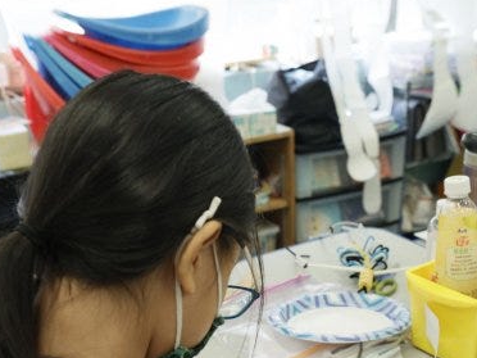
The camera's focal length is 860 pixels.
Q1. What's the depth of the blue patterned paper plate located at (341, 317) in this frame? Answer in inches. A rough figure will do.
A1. The blue patterned paper plate located at (341, 317) is at a depth of 46in.

